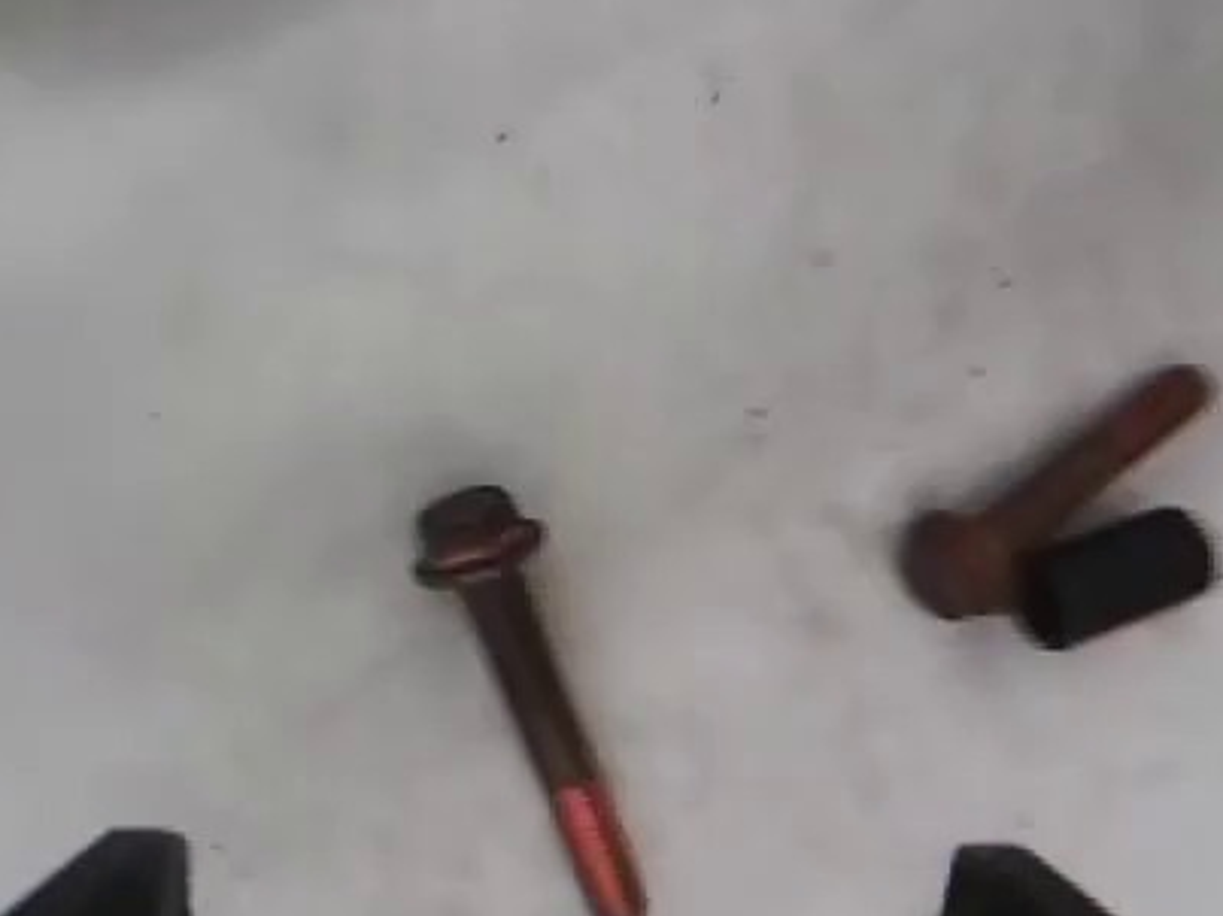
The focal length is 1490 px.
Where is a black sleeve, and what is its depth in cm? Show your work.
Pixel: (1112, 574)
Edges: (1095, 528), (1133, 624)
Span in the image = sqrt((1133 - 1095)**2 + (624 - 528)**2) = 103 px
True span ~ 1.8 cm
Depth = focal length * true span / span in the image = 1490 * 1.8 / 103 = 26.0 cm
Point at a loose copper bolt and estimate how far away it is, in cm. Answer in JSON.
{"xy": [532, 702], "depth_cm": 22.9}
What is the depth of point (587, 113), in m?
0.235
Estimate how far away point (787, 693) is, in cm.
25.6
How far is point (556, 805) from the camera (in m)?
0.233
